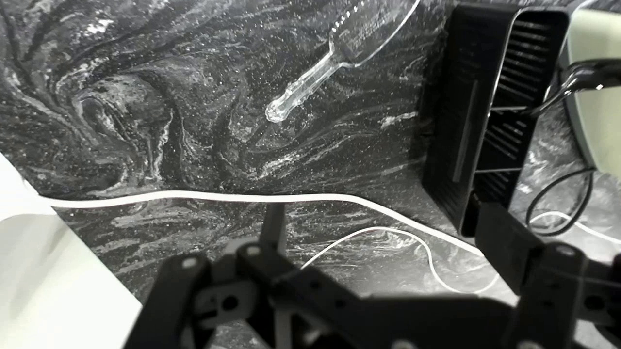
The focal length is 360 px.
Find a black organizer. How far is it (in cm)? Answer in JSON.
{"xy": [505, 38], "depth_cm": 33.3}
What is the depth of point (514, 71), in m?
0.413
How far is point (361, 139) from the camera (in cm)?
48.1
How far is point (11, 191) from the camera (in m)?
0.456
